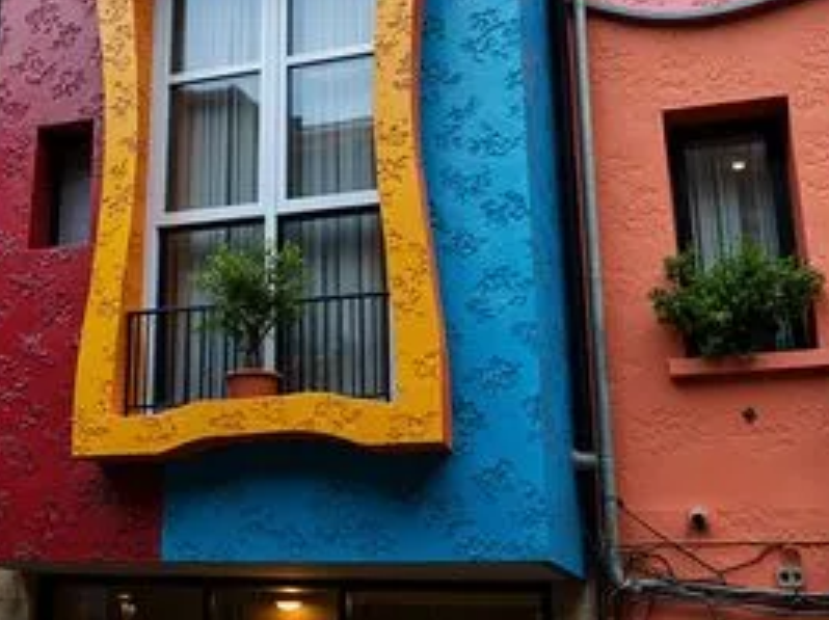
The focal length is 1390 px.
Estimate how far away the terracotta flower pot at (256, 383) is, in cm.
900.8
